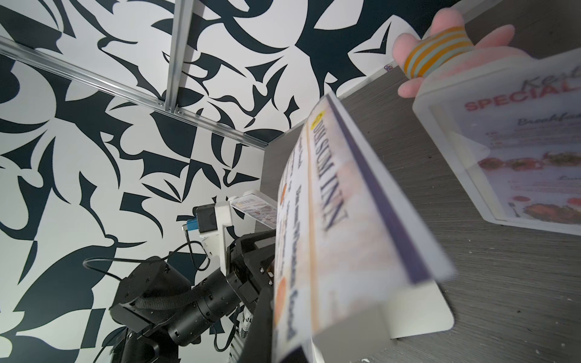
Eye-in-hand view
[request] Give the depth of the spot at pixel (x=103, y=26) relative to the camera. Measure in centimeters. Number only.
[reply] 47.7
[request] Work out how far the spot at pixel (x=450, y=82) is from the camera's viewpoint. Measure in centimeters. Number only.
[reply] 13.9
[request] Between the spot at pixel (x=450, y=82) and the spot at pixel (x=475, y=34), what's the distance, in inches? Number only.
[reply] 11.9
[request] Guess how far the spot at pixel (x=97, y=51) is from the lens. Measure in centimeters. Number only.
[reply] 55.1
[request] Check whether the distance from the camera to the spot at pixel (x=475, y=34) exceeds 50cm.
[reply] no
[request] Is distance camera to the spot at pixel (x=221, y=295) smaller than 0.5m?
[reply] yes
